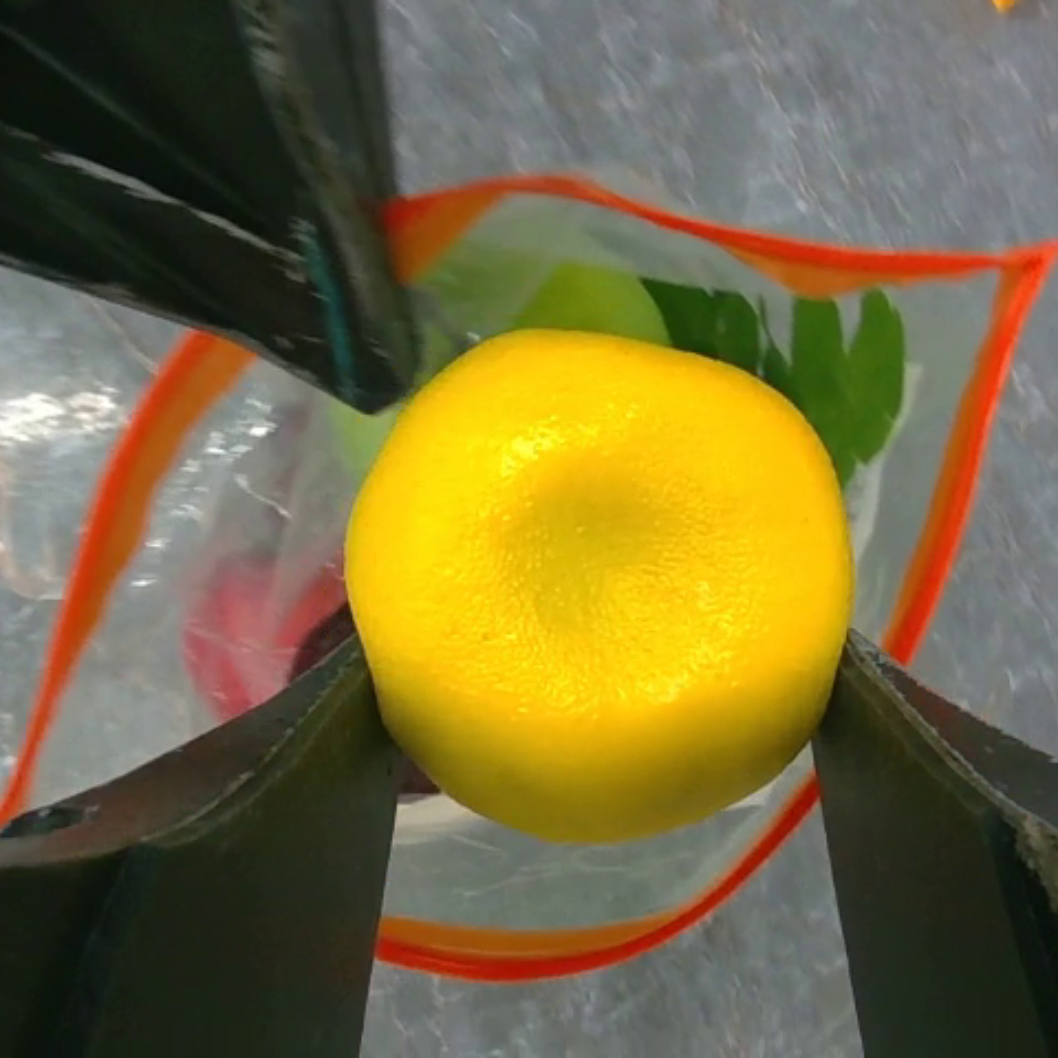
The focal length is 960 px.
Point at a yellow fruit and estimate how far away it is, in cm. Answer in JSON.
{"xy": [602, 560], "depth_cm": 11.5}
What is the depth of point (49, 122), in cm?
12.0
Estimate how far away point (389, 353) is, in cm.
15.3
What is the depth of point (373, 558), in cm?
11.7
